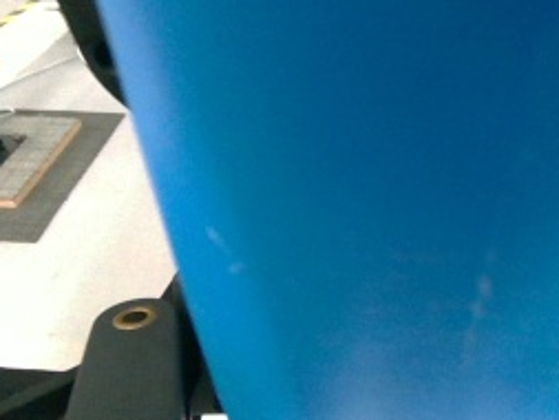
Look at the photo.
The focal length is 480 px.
The camera sees the point at (25, 321) at a depth of 106.8 centimetres.
The point at (314, 202) sits 4.4 centimetres from the camera.
In camera coordinates, the point at (32, 206) has a depth of 135.9 centimetres.
The offset in depth of the point at (71, 303) relative to the point at (155, 370) is 102.1 centimetres.
